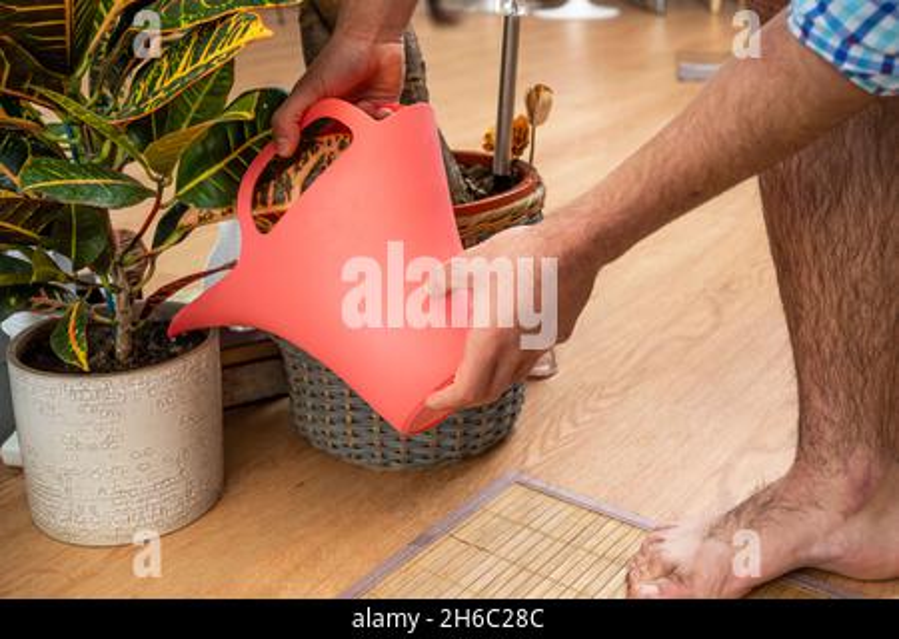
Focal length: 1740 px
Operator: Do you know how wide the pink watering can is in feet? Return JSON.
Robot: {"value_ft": 0.7}
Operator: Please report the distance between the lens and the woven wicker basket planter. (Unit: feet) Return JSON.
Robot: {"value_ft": 5.0}
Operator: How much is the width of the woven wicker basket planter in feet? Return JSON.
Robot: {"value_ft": 0.7}
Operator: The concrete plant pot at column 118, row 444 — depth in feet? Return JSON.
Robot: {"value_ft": 4.5}
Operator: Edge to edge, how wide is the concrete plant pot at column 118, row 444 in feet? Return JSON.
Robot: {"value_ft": 0.5}
